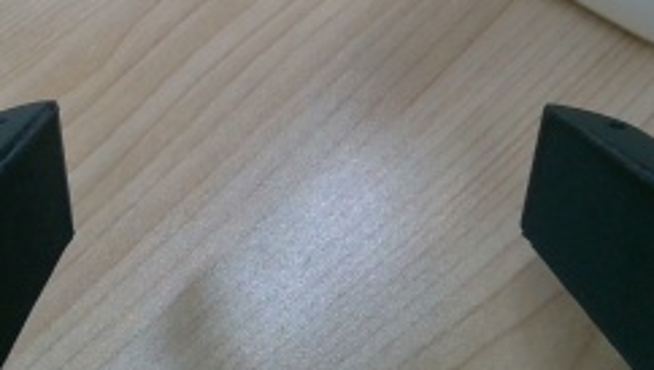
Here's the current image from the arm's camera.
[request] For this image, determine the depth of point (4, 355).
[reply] about 79 millimeters
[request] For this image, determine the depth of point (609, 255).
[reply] about 88 millimeters
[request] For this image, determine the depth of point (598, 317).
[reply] about 91 millimeters
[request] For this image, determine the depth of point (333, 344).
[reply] about 120 millimeters
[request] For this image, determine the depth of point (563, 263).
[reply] about 98 millimeters
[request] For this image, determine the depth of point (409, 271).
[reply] about 125 millimeters
